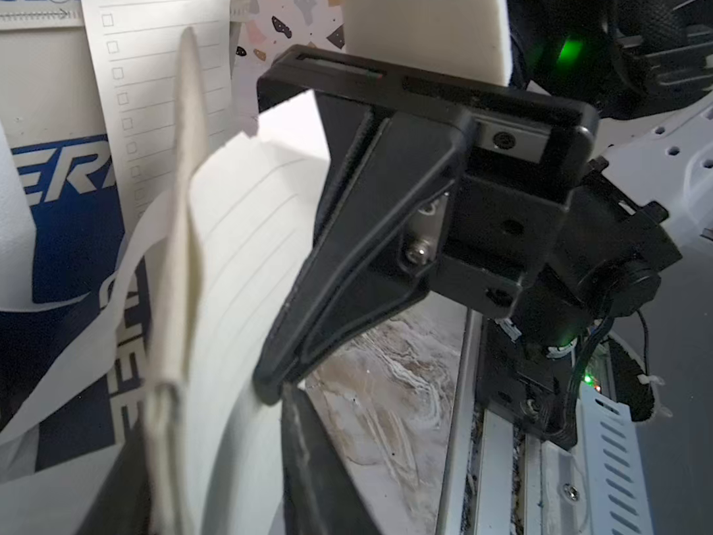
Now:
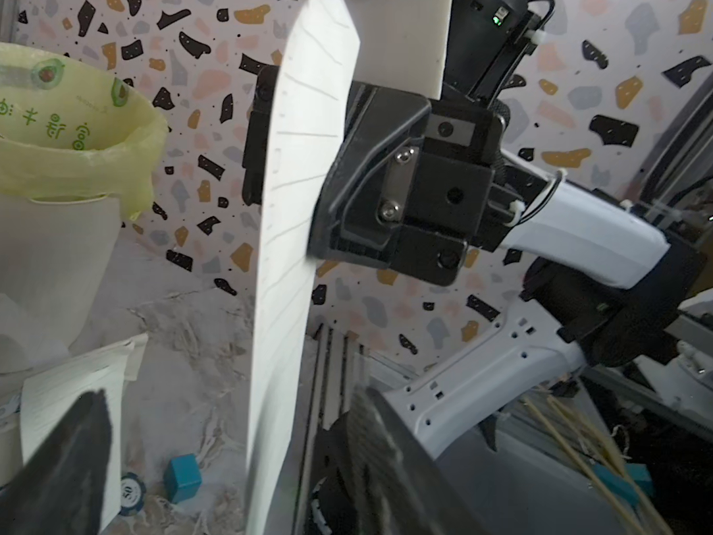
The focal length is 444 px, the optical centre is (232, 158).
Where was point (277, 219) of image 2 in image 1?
moved
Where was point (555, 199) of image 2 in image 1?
moved
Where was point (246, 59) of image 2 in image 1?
out of view
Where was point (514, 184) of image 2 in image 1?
moved
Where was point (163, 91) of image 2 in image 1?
out of view
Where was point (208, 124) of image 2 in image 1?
out of view
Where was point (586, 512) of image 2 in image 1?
out of view
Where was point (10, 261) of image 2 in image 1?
hidden
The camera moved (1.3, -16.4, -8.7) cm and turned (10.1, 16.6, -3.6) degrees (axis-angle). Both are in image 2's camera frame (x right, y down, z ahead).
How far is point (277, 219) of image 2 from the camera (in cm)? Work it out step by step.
Match in image 1: it moved, so can't triangulate
Estimated depth ≈ 8.8 cm
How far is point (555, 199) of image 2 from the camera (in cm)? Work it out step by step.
Match in image 1: it moved, so can't triangulate
Estimated depth ≈ 33.2 cm
